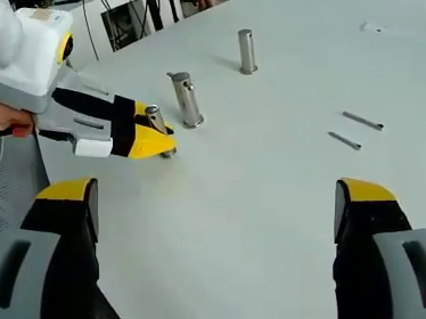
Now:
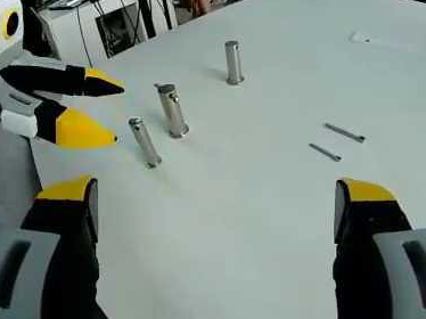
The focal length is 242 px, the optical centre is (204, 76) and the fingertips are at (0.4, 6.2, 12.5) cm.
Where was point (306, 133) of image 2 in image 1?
[322, 122]
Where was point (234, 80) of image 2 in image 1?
[247, 69]
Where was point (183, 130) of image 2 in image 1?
[198, 120]
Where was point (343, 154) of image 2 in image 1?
[362, 142]
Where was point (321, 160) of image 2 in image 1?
[340, 148]
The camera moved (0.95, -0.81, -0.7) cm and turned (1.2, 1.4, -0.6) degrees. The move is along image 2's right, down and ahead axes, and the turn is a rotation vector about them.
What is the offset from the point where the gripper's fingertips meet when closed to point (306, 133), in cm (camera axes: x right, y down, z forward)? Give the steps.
In image 1: (322, 122)
Lens distortion: too large to triangulate
Depth: about 25.2 cm
Right of the camera: about 11.6 cm
Down from the camera: about 6.5 cm
From the fingertips = (right, down, depth) - fingertips = (11.6, 6.5, 25.2) - (0.4, 6.2, 12.5) = (11.2, 0.3, 12.7) cm
Between the fingers? no
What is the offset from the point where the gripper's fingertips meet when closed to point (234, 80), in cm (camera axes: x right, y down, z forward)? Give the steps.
In image 1: (247, 69)
Lens distortion: small
Corrected for the turn = (247, 69) rotated by (-1.2, -1.4, 0.6) degrees = (241, 75)
Shift in x = 241 - 234 = 7 px, too small to triangulate
Depth: about 36.4 cm
Right of the camera = (x - centre x) * depth / focal length = (234 - 204) * 36.4 / 242 = 4.5 cm
Down from the camera = (y - centre y) * depth / focal length = (80 - 76) * 36.4 / 242 = 0.6 cm
From the fingertips = (right, down, depth) - fingertips = (4.5, 0.6, 36.4) - (0.4, 6.2, 12.5) = (4.1, -5.6, 23.9) cm
Between the fingers? no
